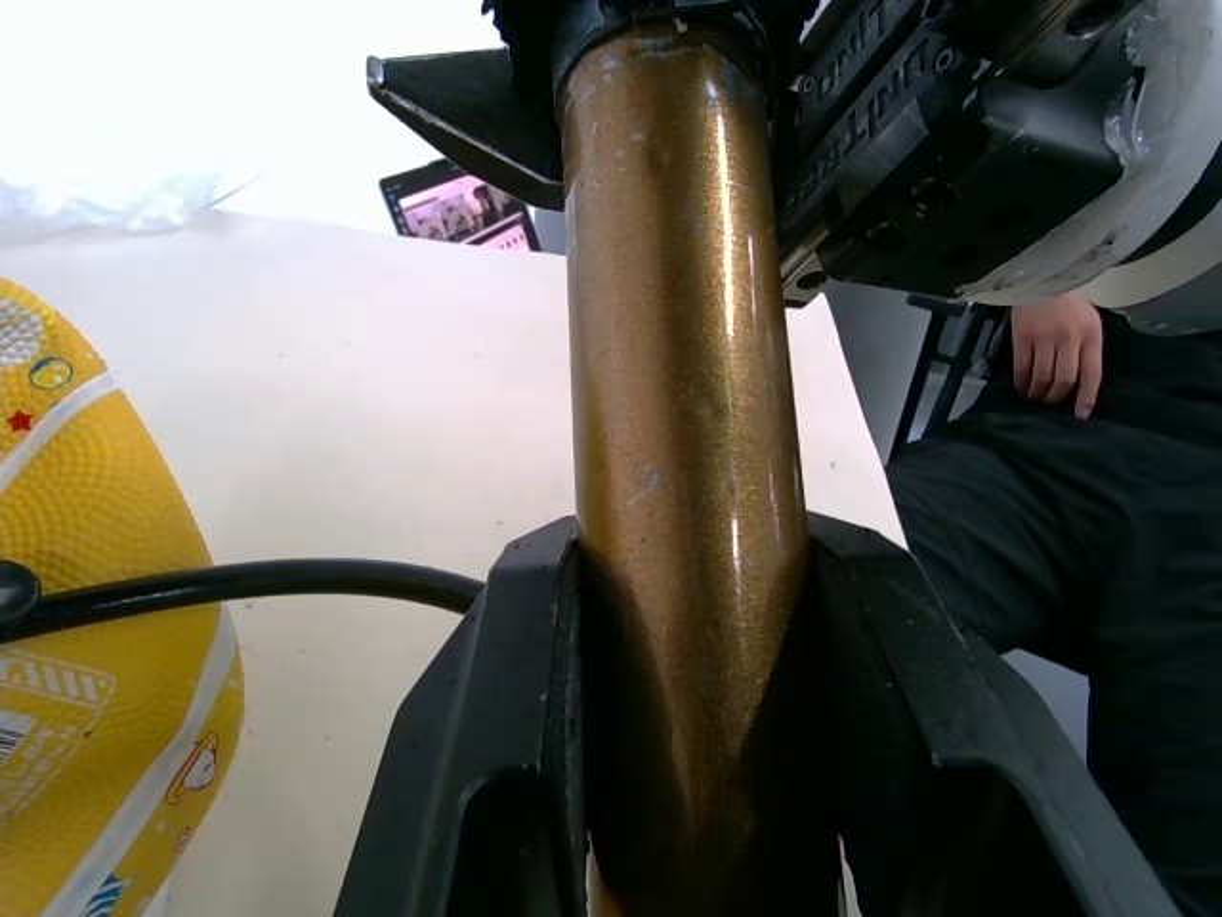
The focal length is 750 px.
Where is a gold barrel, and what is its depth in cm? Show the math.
Position in the image: (684, 434)
Edges: (577, 475), (798, 464)
Size in the image = sqrt((798 - 577)**2 + (475 - 464)**2) = 221 px
Real size ~ 2.5 cm
Distance = focal length * real size / size in the image = 750 * 2.5 / 221 = 8.5 cm
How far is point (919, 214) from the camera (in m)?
0.11
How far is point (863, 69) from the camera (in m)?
0.11
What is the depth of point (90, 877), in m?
0.13
